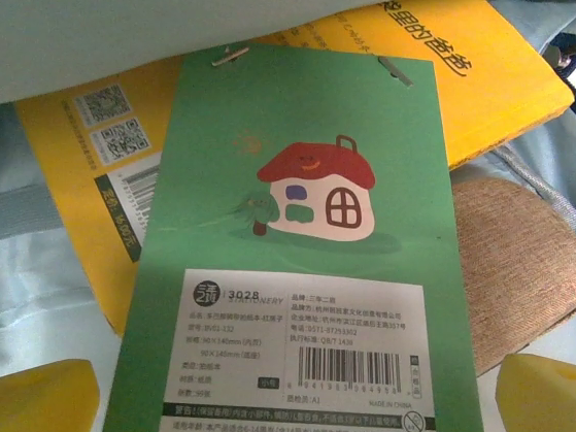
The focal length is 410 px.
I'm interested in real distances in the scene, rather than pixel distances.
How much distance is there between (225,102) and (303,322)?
0.076 meters

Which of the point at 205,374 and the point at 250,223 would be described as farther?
the point at 250,223

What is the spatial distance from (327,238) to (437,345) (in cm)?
3.9

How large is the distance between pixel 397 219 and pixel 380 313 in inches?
1.14

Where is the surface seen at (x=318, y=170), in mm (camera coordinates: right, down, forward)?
(9, -14, 124)

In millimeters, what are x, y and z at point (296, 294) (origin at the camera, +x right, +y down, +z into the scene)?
(2, 20, 104)

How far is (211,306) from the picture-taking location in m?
0.101

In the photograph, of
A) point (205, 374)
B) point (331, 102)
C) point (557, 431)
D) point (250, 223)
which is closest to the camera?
point (557, 431)

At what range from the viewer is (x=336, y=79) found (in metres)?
0.141

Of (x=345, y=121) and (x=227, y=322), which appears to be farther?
(x=345, y=121)

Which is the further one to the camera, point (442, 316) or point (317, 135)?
point (317, 135)

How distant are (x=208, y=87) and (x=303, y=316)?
0.273ft

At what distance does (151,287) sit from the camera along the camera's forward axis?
0.103 metres

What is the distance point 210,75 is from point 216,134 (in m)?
0.026

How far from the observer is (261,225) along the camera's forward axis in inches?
4.47

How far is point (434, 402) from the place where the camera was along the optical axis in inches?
3.65

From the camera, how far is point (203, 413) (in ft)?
0.292

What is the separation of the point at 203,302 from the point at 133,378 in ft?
0.077

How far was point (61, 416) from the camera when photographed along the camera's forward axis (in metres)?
0.079

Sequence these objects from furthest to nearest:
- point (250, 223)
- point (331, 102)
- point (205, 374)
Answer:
point (331, 102) → point (250, 223) → point (205, 374)

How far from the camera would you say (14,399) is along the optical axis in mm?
70

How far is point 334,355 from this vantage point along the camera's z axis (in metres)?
0.097

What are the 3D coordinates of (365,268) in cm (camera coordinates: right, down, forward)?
(2.1, 1.4, 10.9)
